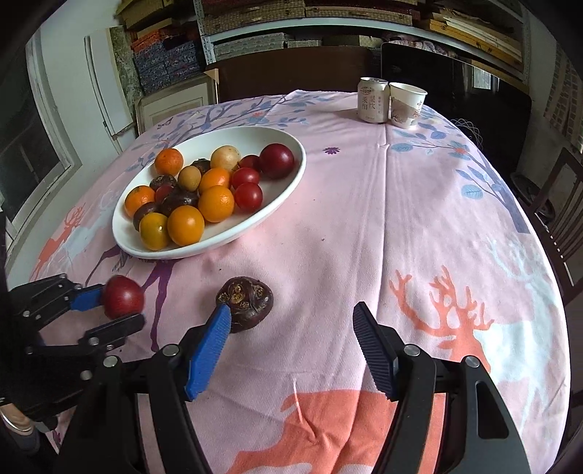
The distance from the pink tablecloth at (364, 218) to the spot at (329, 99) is forty-three centimetres.
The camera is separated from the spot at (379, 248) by nineteen centimetres.
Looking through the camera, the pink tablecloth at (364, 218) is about twenty-one centimetres away.
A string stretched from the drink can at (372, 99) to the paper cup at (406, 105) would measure seven centimetres.
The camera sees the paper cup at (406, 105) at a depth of thirty-one centimetres.
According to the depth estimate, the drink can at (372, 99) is thirty-three centimetres from the camera.
